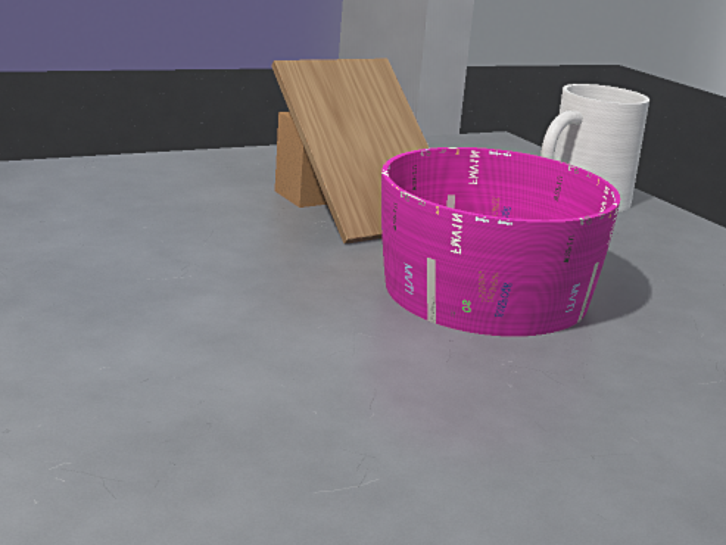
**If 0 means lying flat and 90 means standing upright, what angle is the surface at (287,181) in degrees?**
About 90°.

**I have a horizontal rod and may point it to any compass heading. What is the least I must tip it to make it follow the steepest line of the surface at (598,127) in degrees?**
About 90°.

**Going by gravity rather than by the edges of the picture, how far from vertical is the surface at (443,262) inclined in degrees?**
About 6°.

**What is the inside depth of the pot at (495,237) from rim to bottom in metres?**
About 0.067 m.

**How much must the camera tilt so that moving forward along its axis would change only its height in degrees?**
About 67°.

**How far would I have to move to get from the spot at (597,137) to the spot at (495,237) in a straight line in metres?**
About 0.261 m.

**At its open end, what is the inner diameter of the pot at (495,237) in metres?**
About 0.133 m.

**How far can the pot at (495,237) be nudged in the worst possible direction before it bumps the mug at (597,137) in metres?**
About 0.094 m.

